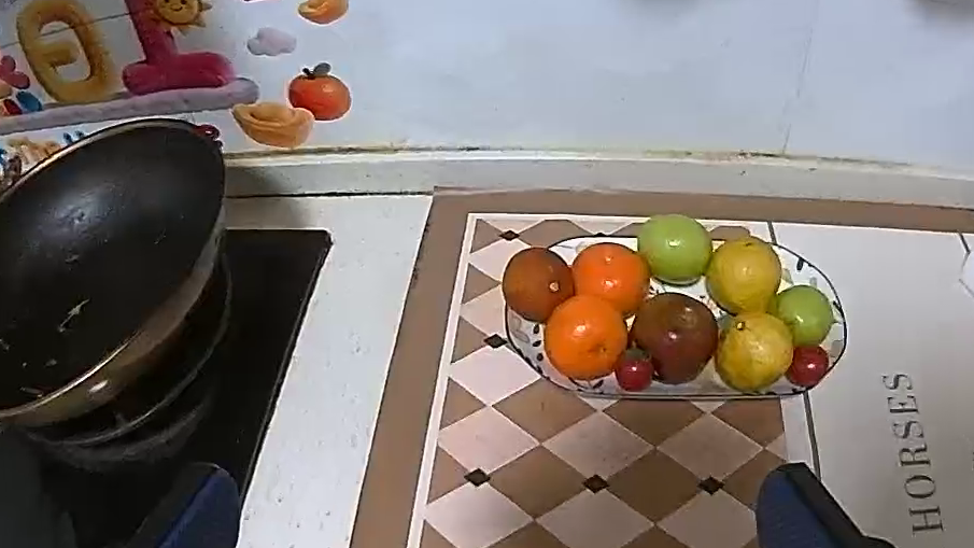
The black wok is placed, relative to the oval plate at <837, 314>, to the left in this shot.
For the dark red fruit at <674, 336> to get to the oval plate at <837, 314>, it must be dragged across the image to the right.
